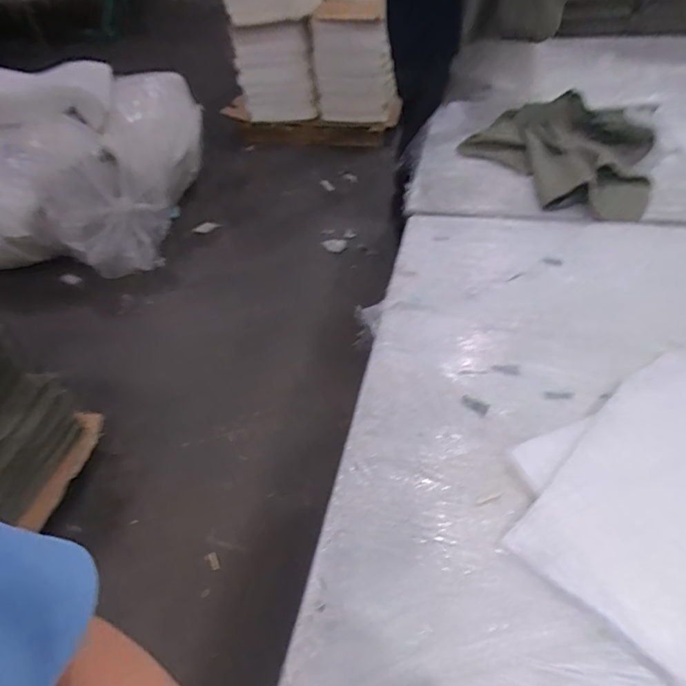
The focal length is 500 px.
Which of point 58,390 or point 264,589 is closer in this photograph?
point 264,589

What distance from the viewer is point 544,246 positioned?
3.876 feet

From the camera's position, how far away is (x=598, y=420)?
31.54 inches

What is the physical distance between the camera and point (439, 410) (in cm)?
89.2

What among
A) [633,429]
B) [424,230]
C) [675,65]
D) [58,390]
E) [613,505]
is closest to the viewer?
[613,505]

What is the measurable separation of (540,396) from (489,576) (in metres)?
0.339

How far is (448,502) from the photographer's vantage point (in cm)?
76.9

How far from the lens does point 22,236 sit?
2.240 meters

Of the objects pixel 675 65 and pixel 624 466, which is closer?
pixel 624 466

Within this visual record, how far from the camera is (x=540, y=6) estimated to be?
4.686 ft

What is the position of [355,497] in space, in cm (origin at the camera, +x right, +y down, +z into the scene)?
(2.0, 24.9, 79.3)

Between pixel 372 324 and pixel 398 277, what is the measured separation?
151mm

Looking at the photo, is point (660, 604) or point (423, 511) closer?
point (660, 604)

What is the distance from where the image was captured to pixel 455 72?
1844 mm

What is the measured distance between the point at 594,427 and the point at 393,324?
17.33 inches

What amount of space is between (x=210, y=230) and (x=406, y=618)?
2276 millimetres

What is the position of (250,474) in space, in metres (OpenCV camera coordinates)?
(-0.294, 0.418, 1.571)

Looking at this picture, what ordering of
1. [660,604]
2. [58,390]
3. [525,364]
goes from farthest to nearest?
1. [58,390]
2. [525,364]
3. [660,604]

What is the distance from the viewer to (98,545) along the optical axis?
55.27 inches

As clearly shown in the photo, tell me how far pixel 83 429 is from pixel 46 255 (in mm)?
1157

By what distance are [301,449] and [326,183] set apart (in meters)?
1.512

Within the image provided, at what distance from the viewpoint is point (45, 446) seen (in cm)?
142.7

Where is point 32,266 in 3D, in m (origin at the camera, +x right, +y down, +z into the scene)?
(-1.443, -0.357, 2.309)
